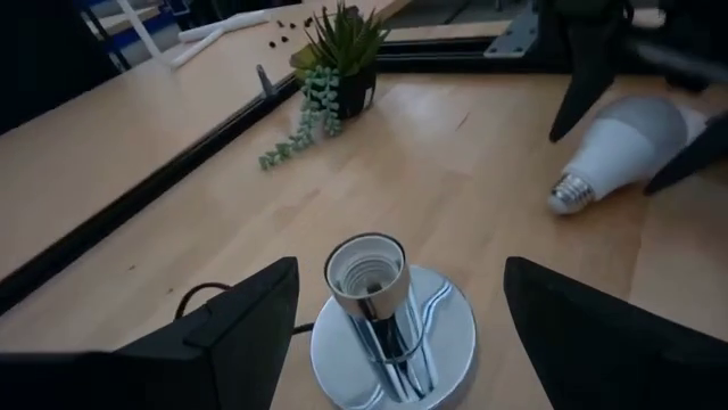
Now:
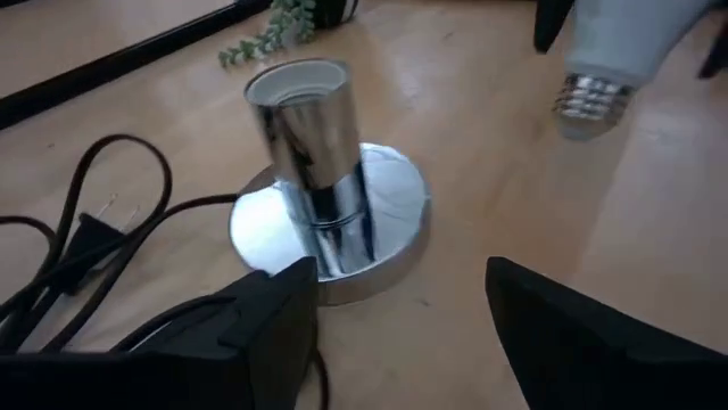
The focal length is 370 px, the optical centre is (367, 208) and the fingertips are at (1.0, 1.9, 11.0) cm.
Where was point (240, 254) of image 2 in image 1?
[324, 391]
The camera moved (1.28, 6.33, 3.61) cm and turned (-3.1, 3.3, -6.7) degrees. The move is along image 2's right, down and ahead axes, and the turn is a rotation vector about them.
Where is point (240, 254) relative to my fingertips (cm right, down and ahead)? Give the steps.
Same point in image 1: (324, 391)
Lens distortion: small
With the camera's turn undone = (324, 391) rotated by (3.1, -3.3, 6.7) degrees = (284, 361)
Disparity in y = 361 - 254 = 107 px
Pixels from centre = 361 - 208 = 153 px
Depth = (focal length · move down - pixels from centre · move ahead) / disparity = (370 · 6.33 - 153 · 3.61) / 107 = (2342.1 - 552.33) / 107 = 1789.77 / 107 = 16.7 cm
Right of the camera = (x - centre x) · depth / focal length = (240 - 367) · 16.7 / 370 = -5.7 cm
Down from the camera = (y - centre y) · depth / focal length = (254 - 208) · 16.7 / 370 = 2.1 cm
From the fingertips = (right, down, depth) - fingertips = (-5.7, 2.1, 16.7) - (1.0, 1.9, 11.0) = (-6.7, 0.2, 5.7) cm
Between the fingers? no
